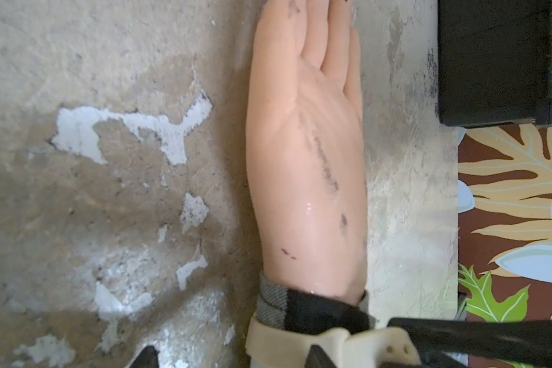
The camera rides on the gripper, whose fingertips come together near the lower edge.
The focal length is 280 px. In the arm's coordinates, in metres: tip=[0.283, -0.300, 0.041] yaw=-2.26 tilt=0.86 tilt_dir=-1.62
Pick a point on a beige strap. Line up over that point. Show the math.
Beige strap: at (278, 348)
Going straight down, the gripper lands at: (186, 333)
Error right in the image ≈ 0.025 m
Error up in the image ≈ -0.003 m
Image right, in the arm's axes = (cos(yaw), sin(yaw)) = (cos(-2.26), sin(-2.26)) = (-0.636, -0.772)
Image up, in the arm's axes = (-sin(yaw), cos(yaw)) = (0.772, -0.636)
Move = error right × image right + error up × image up = 0.025 × (-0.636, -0.772) + (-0.003) × (0.772, -0.636) = (-0.018, -0.017) m
New position = tip + move = (0.283, -0.300) + (-0.018, -0.017) = (0.265, -0.317) m
Length of the move = √((-0.018)² + (-0.017)²) = 0.025 m
Already lined up (within 0.02 m)? 0.025 ≥ 0.02, so no
